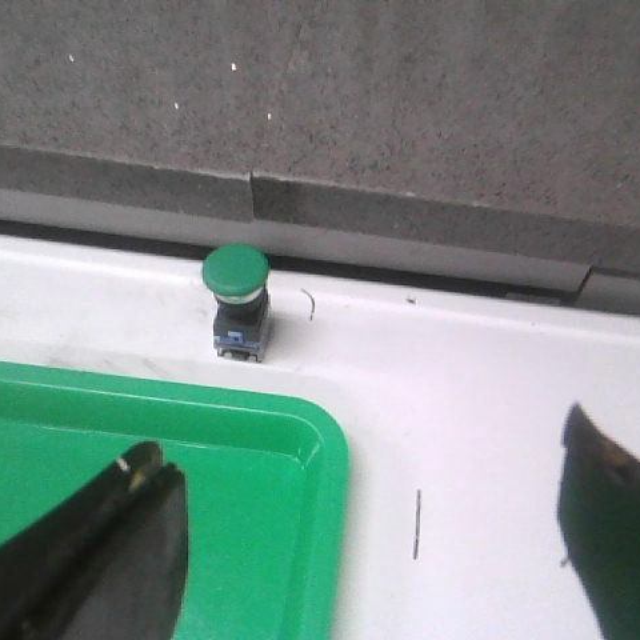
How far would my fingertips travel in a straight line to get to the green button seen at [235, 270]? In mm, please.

Distance from the claw tips to the green button seen at [235, 270] is estimated at 270 mm.

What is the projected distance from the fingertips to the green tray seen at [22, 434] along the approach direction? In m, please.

To be level with the green tray seen at [22, 434], the gripper must still advance 0.230 m.

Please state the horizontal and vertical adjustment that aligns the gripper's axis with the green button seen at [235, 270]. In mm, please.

To line the gripper up with the green button seen at [235, 270] in its own frame, it should move 73 mm left and 41 mm down.

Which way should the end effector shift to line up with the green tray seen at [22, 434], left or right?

Compared with the jaws, the green tray seen at [22, 434] is off to the left.

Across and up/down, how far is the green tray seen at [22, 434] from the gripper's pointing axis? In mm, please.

To line the gripper up with the green tray seen at [22, 434] in its own frame, it should move 195 mm left and 132 mm down.

